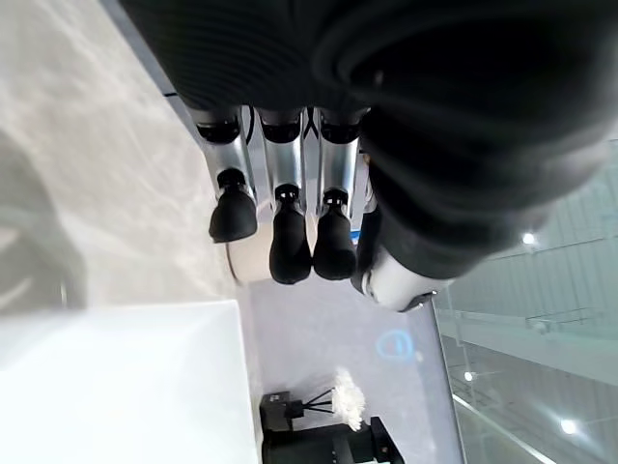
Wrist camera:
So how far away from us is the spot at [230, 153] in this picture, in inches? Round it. 5 in
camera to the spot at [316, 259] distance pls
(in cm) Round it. 14 cm
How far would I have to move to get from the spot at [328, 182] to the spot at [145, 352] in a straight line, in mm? 135 mm
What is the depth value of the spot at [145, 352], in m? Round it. 0.17 m
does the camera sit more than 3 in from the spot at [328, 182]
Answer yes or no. Yes
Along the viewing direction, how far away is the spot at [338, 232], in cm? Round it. 14 cm
